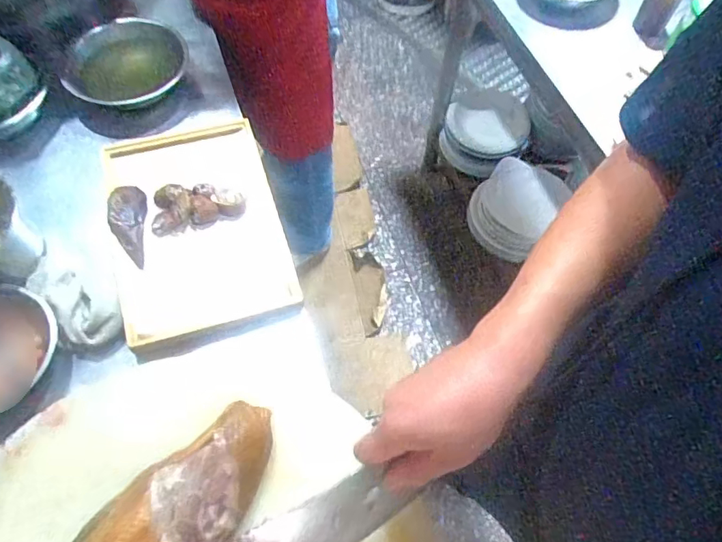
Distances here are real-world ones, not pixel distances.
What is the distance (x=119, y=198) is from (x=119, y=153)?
11.3 cm

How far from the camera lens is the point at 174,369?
0.594 m

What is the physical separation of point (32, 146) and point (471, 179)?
1068 millimetres

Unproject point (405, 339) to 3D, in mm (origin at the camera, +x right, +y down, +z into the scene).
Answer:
(124, 190, 1434)

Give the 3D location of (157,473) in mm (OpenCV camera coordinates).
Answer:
(-181, 180, 459)

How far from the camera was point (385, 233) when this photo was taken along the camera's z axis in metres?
1.510

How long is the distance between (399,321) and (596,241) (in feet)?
3.503

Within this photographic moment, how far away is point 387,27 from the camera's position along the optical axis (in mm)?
1185

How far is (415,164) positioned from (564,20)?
0.521m

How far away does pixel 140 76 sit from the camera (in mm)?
1001

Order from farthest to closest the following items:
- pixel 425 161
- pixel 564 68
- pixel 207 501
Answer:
1. pixel 425 161
2. pixel 564 68
3. pixel 207 501

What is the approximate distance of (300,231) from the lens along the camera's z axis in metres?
1.426

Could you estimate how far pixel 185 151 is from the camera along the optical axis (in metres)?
0.768

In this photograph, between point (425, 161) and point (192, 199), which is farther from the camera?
point (425, 161)

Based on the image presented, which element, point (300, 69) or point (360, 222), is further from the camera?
point (360, 222)

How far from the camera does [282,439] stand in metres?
0.535

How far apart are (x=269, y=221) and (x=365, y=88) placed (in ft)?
2.280

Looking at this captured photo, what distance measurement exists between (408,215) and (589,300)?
3.717 ft

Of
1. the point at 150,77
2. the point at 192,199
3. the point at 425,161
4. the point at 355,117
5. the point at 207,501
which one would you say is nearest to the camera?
the point at 207,501

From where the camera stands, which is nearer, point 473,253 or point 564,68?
point 564,68

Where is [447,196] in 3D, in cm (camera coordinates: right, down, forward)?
(24.7, -21.4, 148.6)

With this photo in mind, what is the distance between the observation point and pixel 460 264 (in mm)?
1537

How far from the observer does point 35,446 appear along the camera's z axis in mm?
488
